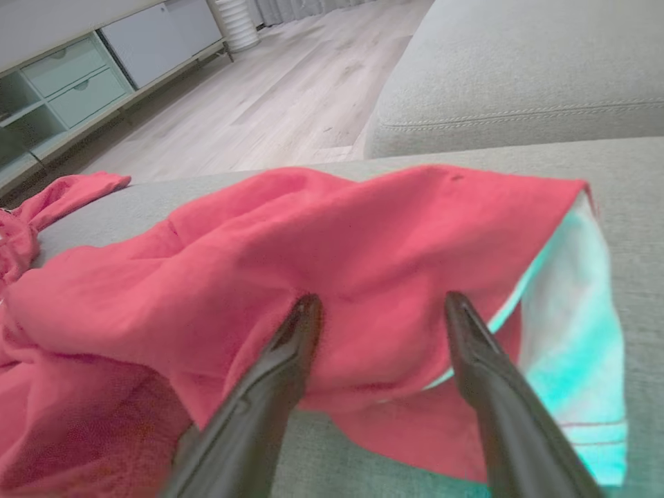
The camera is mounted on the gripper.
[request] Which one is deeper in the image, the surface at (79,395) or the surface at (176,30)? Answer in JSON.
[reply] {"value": "surface at (176,30)"}
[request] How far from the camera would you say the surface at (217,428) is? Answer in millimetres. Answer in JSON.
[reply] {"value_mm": 67}
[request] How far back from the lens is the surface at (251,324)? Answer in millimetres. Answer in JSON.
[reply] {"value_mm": 99}
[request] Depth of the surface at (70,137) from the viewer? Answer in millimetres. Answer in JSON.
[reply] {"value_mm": 1824}
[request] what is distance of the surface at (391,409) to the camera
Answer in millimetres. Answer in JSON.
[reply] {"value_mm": 100}
